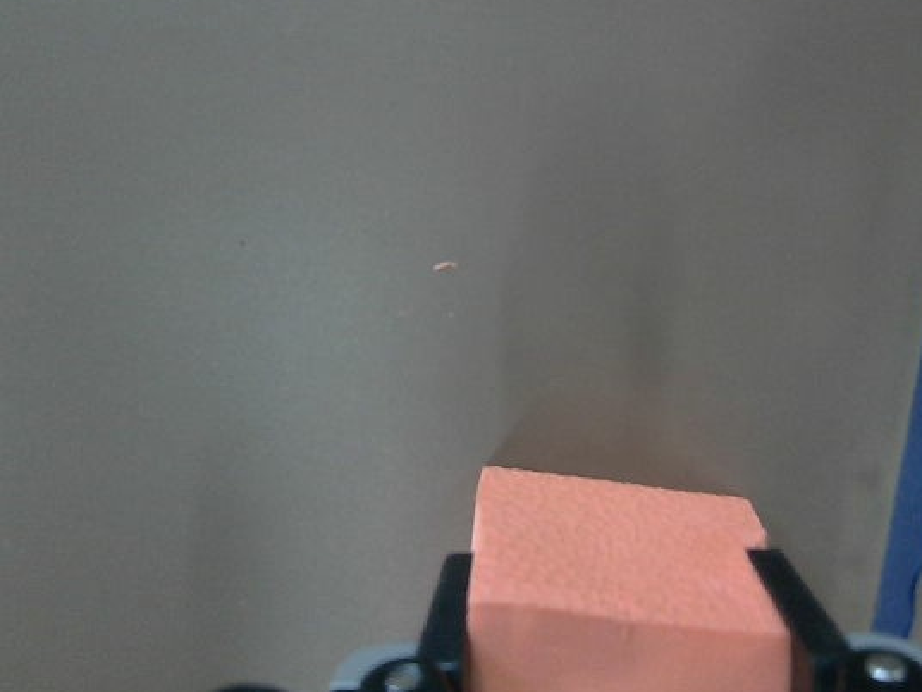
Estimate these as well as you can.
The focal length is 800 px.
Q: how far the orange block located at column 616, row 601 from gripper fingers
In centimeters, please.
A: Approx. 3.6 centimeters.
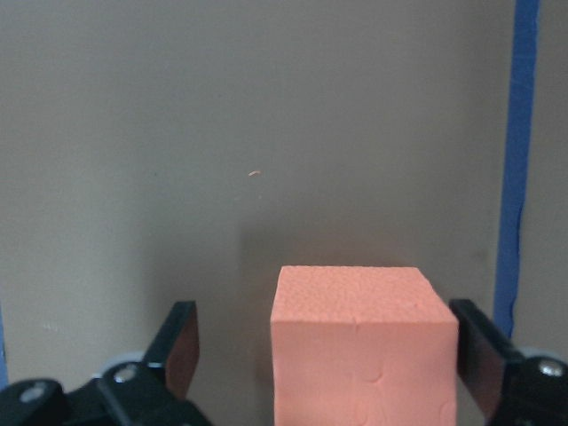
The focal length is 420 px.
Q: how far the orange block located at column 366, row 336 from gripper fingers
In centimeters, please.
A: Approx. 3.4 centimeters.
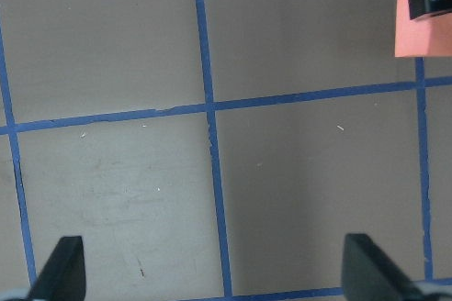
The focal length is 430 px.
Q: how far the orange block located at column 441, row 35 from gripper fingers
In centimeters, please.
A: Approx. 32.7 centimeters.
